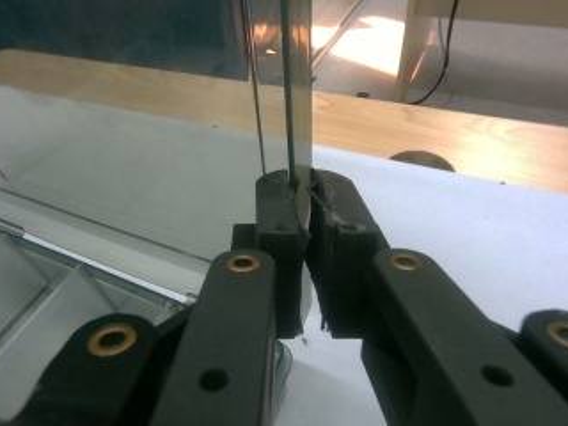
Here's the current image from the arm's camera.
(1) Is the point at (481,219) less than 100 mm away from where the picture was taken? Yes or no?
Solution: no
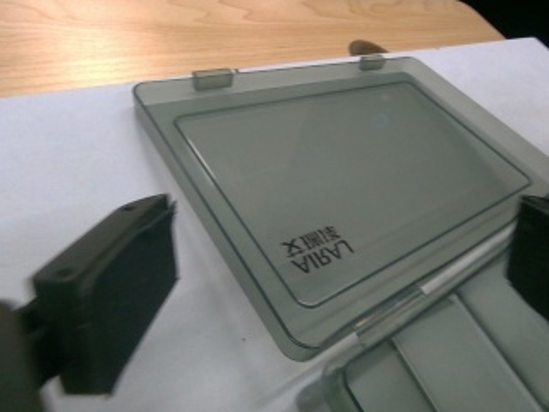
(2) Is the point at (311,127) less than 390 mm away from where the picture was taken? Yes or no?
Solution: yes
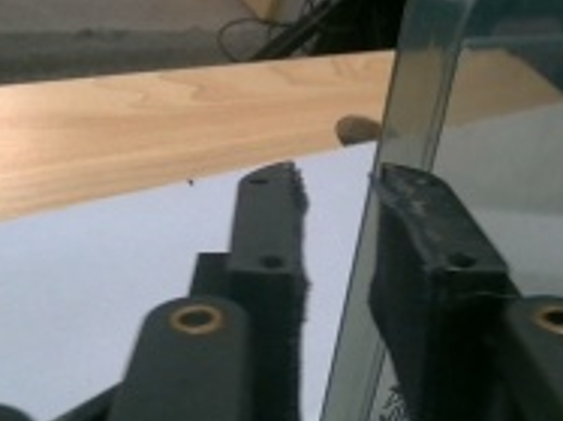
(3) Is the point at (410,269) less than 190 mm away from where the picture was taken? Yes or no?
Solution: yes
